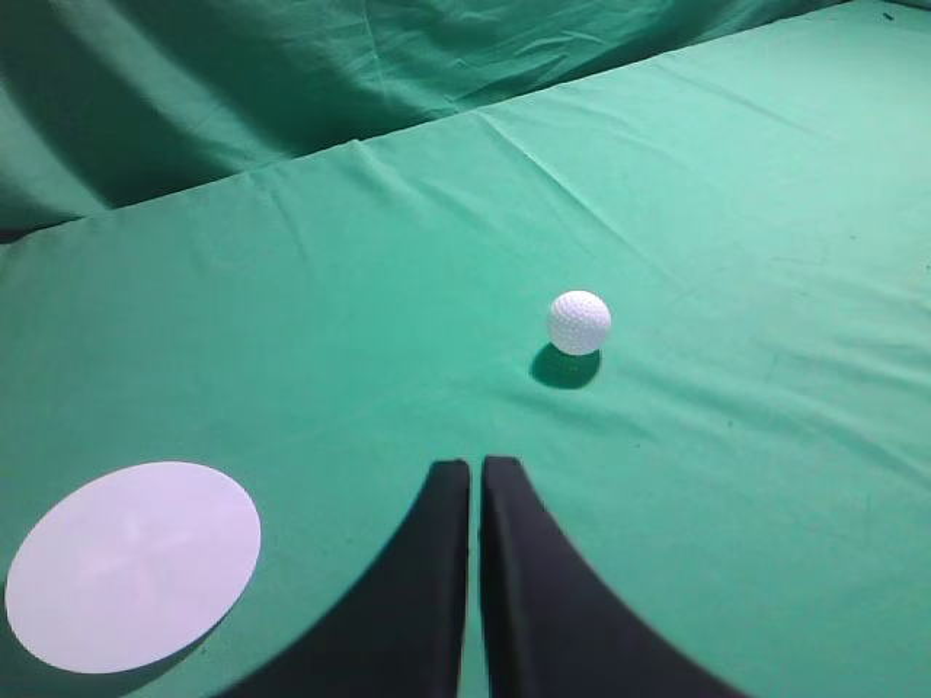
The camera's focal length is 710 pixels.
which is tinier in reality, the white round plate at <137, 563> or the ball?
the ball
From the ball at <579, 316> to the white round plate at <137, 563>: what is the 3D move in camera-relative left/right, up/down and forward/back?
9.2 in to the left, 4.9 in down, 2.7 in back
